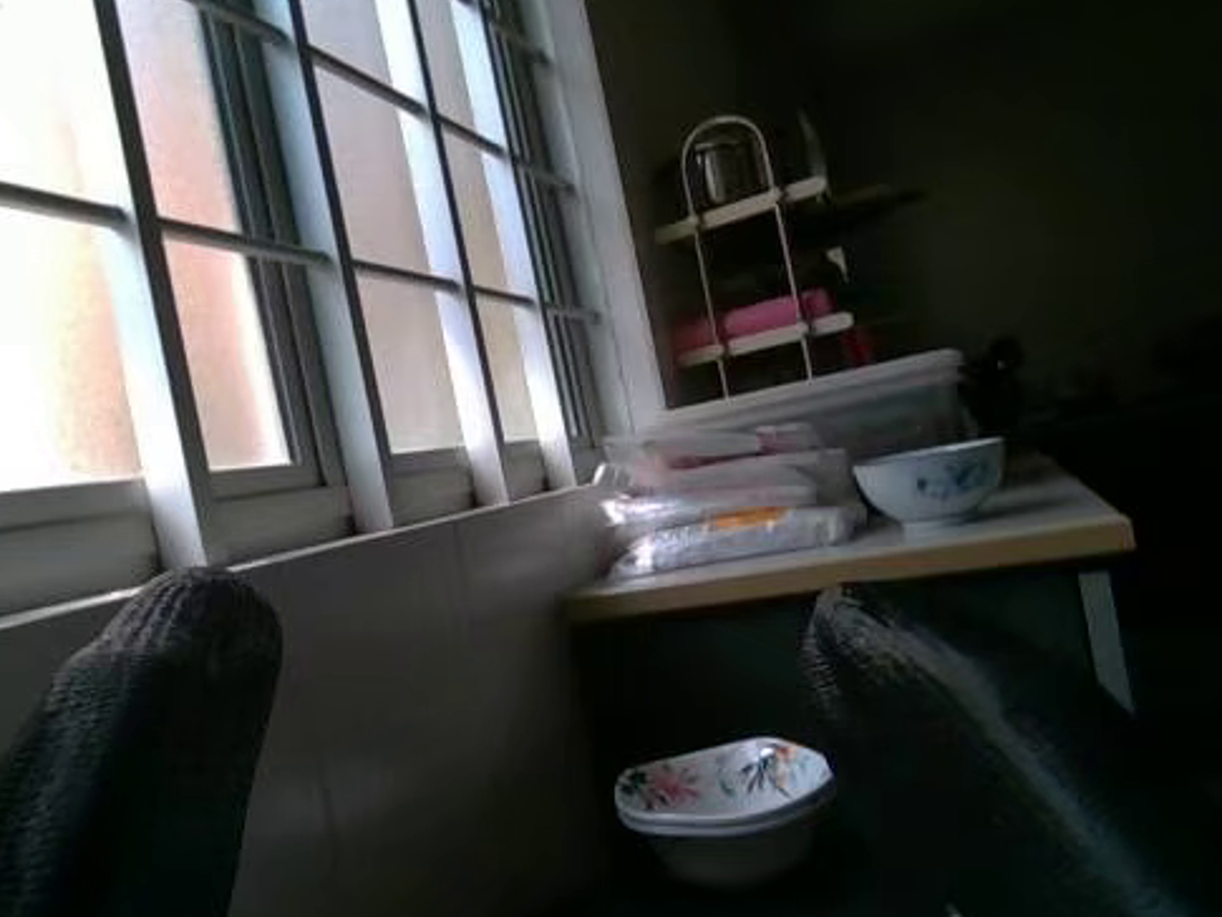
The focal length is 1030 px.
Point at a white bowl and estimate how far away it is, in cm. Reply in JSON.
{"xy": [930, 487], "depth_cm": 79.6}
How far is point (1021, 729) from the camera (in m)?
0.069
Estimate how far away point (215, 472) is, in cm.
64.5
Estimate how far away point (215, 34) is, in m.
0.730
